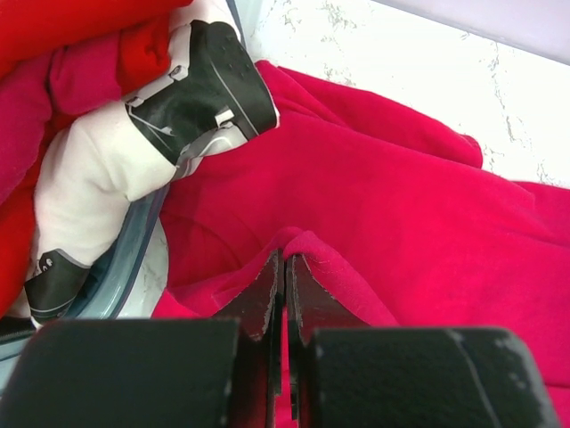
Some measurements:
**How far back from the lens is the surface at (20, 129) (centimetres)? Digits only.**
13.1

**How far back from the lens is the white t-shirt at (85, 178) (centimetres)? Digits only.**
15.5

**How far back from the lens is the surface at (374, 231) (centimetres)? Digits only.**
27.8

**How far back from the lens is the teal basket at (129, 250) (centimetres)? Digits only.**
18.0

